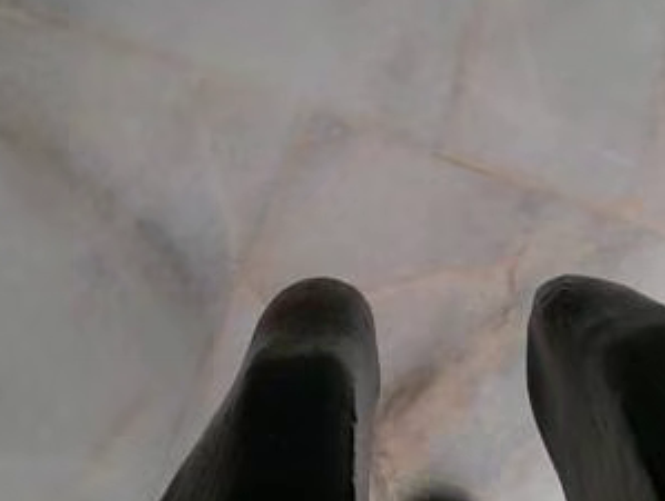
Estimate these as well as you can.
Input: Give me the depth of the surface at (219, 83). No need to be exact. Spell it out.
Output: Seven hundred nine millimetres
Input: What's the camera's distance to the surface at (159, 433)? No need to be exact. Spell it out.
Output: Six hundred seventy-seven millimetres
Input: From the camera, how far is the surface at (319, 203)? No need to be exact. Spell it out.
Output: Six hundred eighty-six millimetres
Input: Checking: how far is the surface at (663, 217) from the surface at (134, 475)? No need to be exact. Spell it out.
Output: Four hundred thirty-four millimetres
